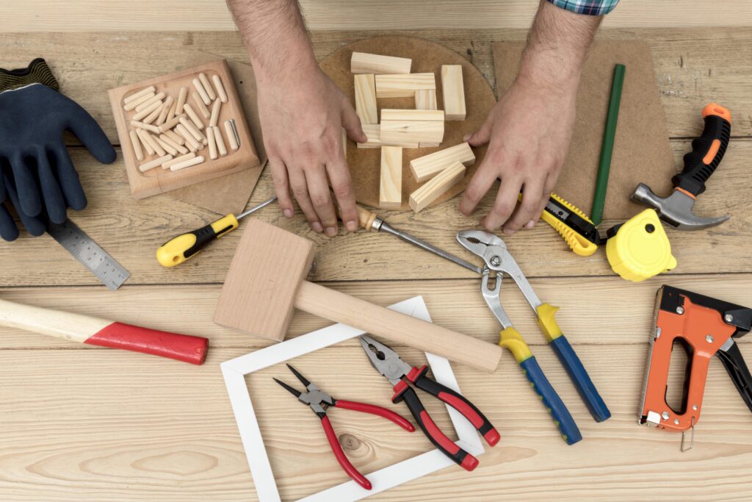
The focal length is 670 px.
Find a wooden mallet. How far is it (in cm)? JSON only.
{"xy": [288, 289], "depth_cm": 72.0}
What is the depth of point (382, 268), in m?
0.80
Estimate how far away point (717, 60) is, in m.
0.92
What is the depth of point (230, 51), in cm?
90.7
